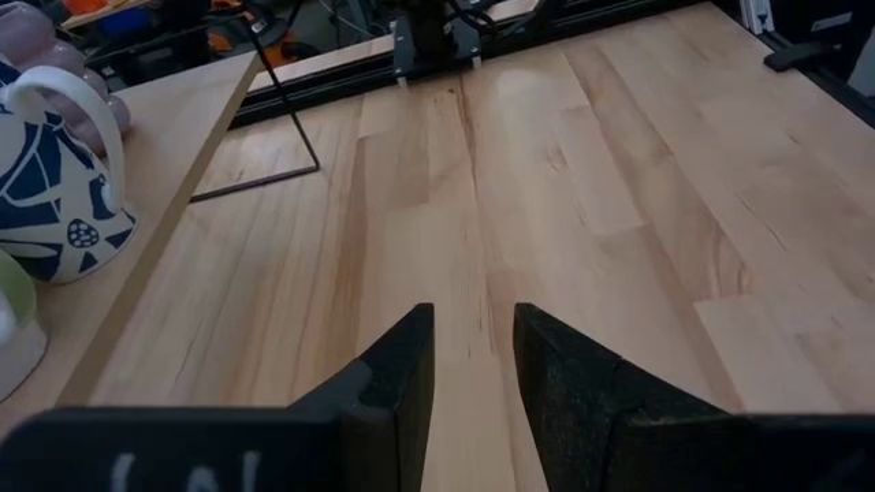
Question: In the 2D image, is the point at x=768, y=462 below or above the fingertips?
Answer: In the 2D image, the point at x=768, y=462 is below the fingertips.

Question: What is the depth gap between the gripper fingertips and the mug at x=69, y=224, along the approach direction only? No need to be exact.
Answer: 13 cm from the fingertips.

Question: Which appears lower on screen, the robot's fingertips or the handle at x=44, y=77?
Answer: The robot's fingertips are lower in the image.

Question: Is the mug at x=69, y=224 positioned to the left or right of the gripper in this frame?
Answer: For the mug at x=69, y=224, it's left.

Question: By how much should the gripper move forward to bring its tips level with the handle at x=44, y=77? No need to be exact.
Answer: 12 cm or so.

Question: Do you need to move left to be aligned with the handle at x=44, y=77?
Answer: yes

